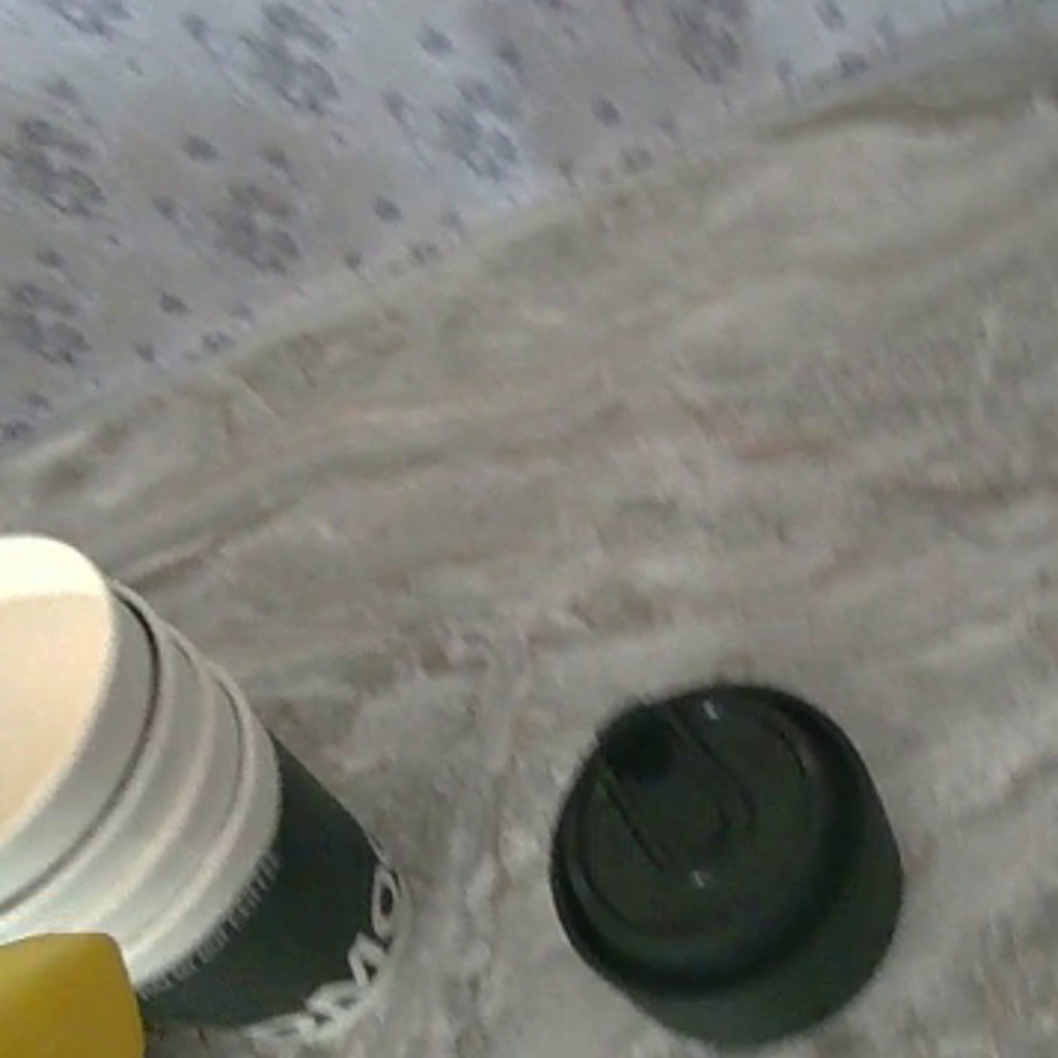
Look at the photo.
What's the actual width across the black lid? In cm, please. Approx. 8.7cm
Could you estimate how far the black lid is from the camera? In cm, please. Approx. 28.4cm
